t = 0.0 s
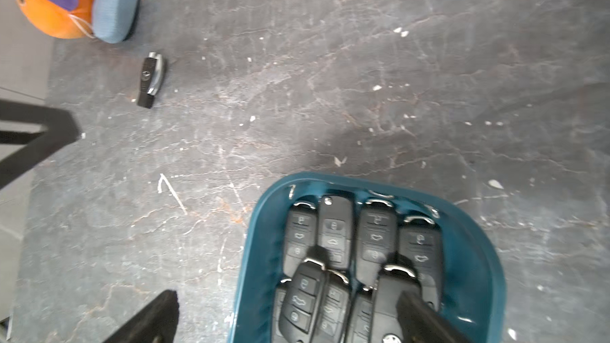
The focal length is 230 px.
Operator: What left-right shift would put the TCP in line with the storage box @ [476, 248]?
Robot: Right 10.8 centimetres
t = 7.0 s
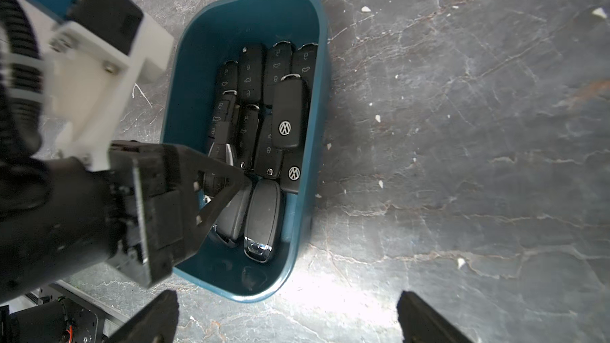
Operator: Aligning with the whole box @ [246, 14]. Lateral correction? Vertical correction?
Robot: Left 4.6 centimetres and up 11.7 centimetres
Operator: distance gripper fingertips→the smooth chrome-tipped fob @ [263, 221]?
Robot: 14.0 centimetres
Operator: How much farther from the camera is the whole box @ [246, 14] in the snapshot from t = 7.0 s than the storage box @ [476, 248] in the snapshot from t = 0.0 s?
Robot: 9.2 centimetres
